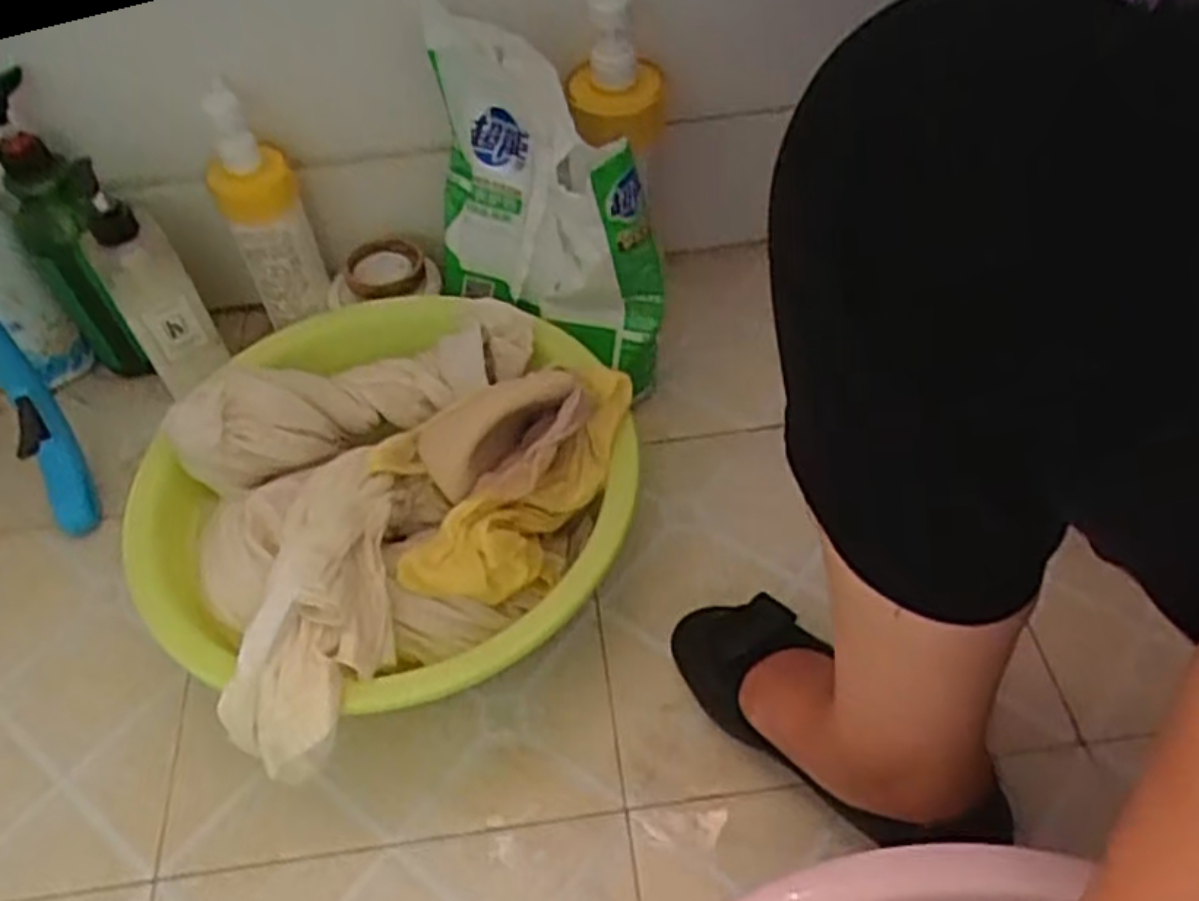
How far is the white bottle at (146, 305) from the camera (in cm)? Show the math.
Edges: (96, 191), (208, 376)
Real size ≈ 18.2 cm
Apparent size = √((208 − 96)² + (376 − 191)²) = 216 px
Focal length ≈ 980 px
Distance from the camera = focal length × real size ÷ apparent size = 980 × 18.2 ÷ 216 = 82.6 cm
